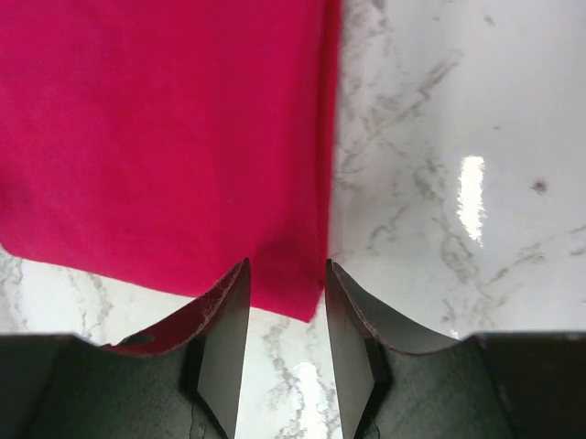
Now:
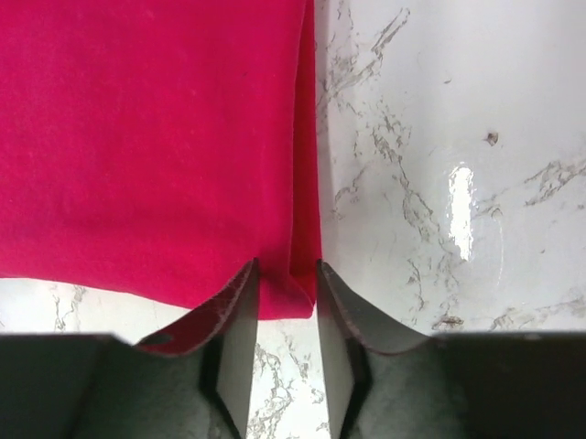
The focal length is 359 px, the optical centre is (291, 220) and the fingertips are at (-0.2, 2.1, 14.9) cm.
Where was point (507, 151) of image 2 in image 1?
[556, 201]
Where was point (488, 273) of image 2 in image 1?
[526, 318]
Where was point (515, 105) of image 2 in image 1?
[568, 156]
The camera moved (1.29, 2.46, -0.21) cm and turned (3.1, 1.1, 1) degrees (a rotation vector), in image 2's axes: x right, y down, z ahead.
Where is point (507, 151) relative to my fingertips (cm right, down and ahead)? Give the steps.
In image 1: (556, 201)
Lens distortion: small
With the camera's turn undone = (556, 201) rotated by (-3.1, -1.1, -1) degrees = (545, 216)
Disparity in y = 216 - 151 = 65 px
Pixels from centre = 216 - 220 = -4 px
Depth = (focal length * move down - pixels from centre * move ahead) / disparity = (359 * 2.46 - (-4) * (-0.21)) / 65 = (883.14 - 0.84) / 65 = 882.3 / 65 = 13.6 cm
Right of the camera = (x - centre x) * depth / focal length = (507 - 291) * 13.6 / 359 = 8.2 cm
Down from the camera = (y - centre y) * depth / focal length = (151 - 220) * 13.6 / 359 = -2.6 cm
Offset = (right, down, depth) - fingertips = (8.2, -2.6, 13.6) - (-0.2, 2.1, 14.9) = (8.4, -4.7, -1.3) cm
Between the fingers? no
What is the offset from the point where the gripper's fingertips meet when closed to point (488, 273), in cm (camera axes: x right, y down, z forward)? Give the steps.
In image 1: (526, 318)
Lens distortion: small
With the camera's turn undone = (526, 318) rotated by (-3.1, -1.1, -1) degrees = (522, 334)
Disparity in y = 334 - 273 = 61 px
Pixels from centre = 334 - 220 = 114 px
Depth = (focal length * move down - pixels from centre * move ahead) / disparity = (359 * 2.46 - 114 * (-0.21)) / 61 = (883.14 - (-23.94)) / 61 = 907.08 / 61 = 14.9 cm
Right of the camera = (x - centre x) * depth / focal length = (488 - 291) * 14.9 / 359 = 8.2 cm
Down from the camera = (y - centre y) * depth / focal length = (273 - 220) * 14.9 / 359 = 2.2 cm
Offset = (right, down, depth) - fingertips = (8.2, 2.2, 14.9) - (-0.2, 2.1, 14.9) = (8.4, 0.1, 0.0) cm
Between the fingers? no
